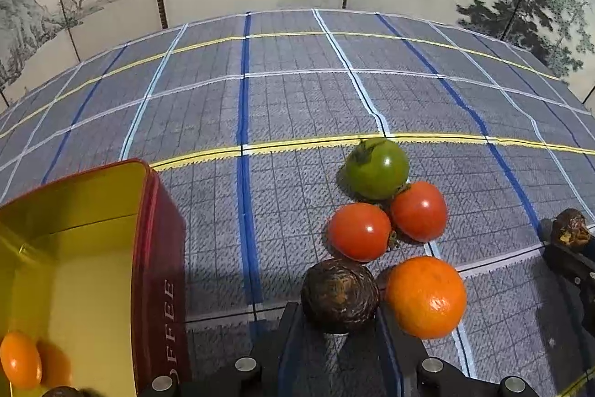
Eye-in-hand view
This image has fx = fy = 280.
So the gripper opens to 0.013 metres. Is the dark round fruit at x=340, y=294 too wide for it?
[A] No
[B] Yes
[B] Yes
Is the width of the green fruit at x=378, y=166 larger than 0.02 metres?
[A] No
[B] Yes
[B] Yes
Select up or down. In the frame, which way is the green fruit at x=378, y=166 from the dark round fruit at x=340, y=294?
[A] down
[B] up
[B] up
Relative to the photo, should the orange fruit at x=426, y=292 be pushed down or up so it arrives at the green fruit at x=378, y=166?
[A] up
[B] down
[A] up
